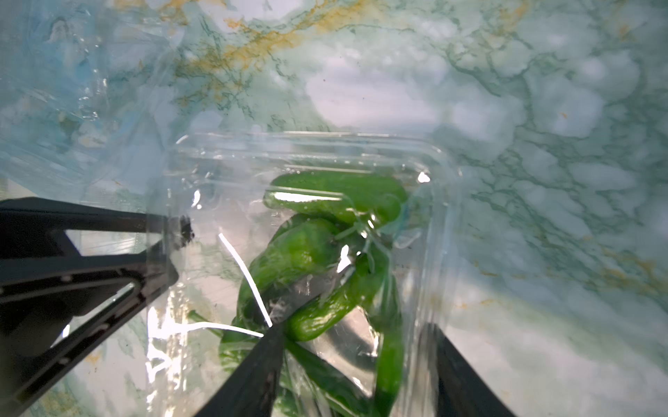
What depth would a depth sensor at the camera report for the small green peppers at pixel (x=300, y=253) (metres)?
0.122 metres.
Would point (x=516, y=400) be more than 0.06 metres from the camera in this shot? True or false?
True.
How much farther than point (x=582, y=156) is point (x=145, y=72) from the camera (metres)?
0.089 metres.
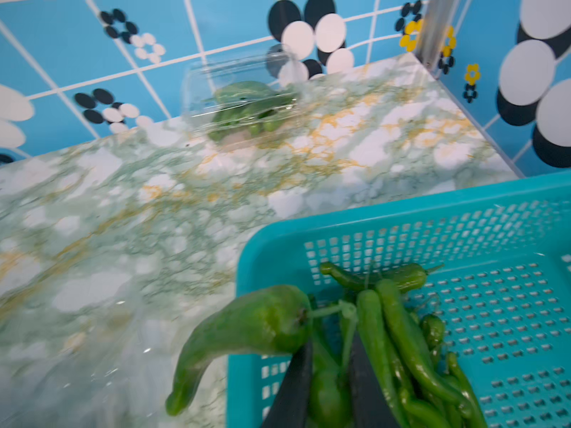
What depth would a depth sensor at the camera report for the basket at pixel (x=410, y=218) (metres)?
0.184 metres.
Would point (x=382, y=64) be more than 0.23 metres from the camera in this shot? True or false?
True.
How much farther than point (x=410, y=396) is point (x=233, y=235) from the camera (metres)?
0.162 metres.
